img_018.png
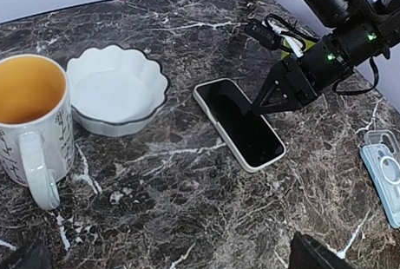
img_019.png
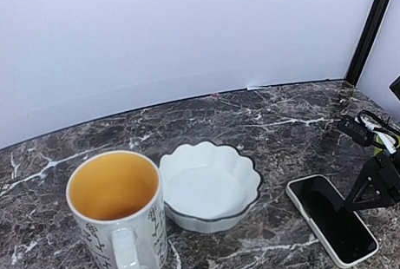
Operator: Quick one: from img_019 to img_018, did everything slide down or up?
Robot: Up
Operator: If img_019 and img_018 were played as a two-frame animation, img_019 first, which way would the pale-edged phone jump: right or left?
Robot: Left
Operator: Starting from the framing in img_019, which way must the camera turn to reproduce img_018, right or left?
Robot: Right
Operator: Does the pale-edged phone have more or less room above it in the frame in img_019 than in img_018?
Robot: More
